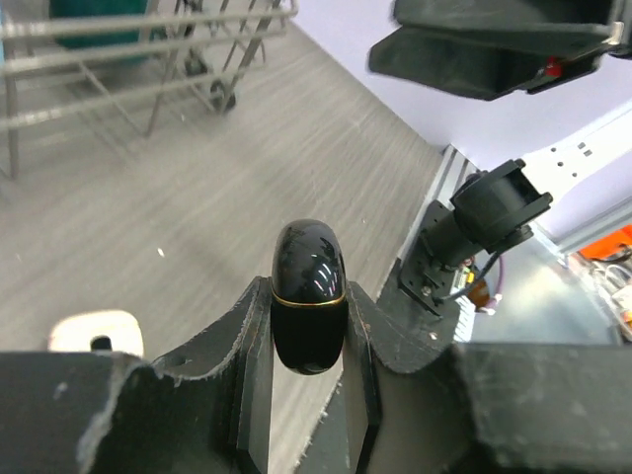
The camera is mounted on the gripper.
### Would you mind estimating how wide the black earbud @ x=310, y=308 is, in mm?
about 22 mm

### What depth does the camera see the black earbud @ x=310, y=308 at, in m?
about 0.113 m

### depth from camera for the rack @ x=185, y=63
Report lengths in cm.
about 44.1 cm

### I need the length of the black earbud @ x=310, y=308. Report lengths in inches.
about 2.0 in

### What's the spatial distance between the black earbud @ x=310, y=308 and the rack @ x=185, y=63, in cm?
about 42.3 cm

